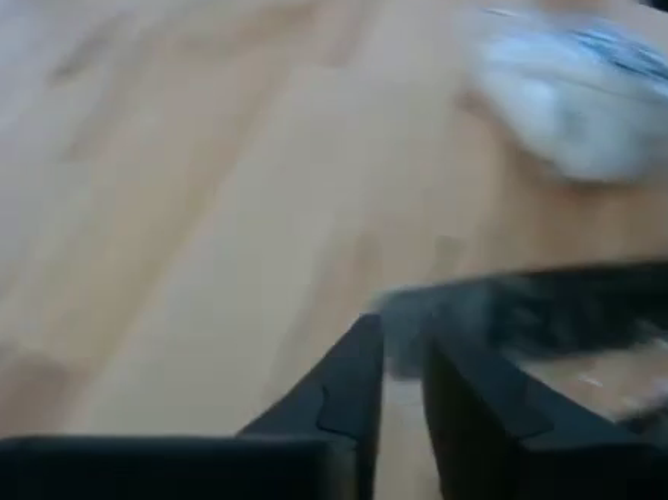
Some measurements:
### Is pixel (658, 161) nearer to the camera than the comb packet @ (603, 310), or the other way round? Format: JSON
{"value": "comb packet @ (603, 310)"}

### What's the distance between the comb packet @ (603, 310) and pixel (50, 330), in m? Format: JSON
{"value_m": 0.162}

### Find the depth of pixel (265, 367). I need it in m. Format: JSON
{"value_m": 0.136}

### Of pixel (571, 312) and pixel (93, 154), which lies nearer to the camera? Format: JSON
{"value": "pixel (571, 312)"}

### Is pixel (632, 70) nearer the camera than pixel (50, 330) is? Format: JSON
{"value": false}

